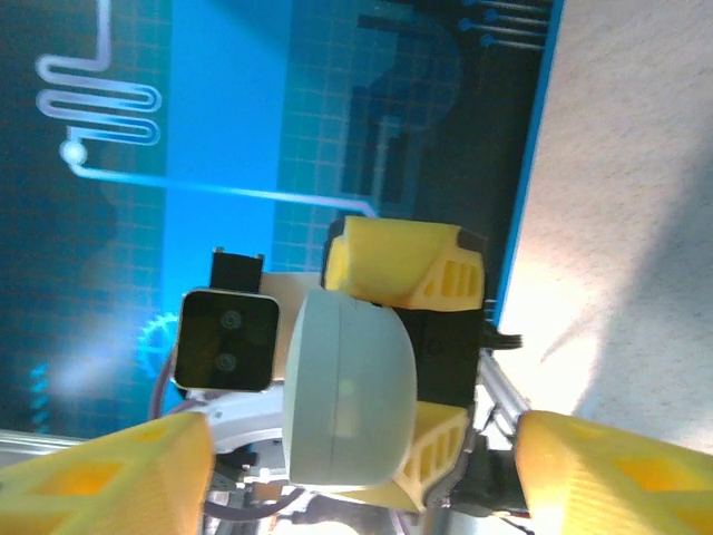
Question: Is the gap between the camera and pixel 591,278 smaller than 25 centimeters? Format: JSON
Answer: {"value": false}

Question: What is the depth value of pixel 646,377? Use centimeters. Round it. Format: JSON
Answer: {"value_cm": 37}

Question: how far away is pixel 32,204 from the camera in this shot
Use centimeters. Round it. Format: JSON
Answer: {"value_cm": 75}

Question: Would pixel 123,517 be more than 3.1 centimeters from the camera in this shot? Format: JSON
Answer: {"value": true}

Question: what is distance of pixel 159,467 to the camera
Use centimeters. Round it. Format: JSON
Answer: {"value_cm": 7}

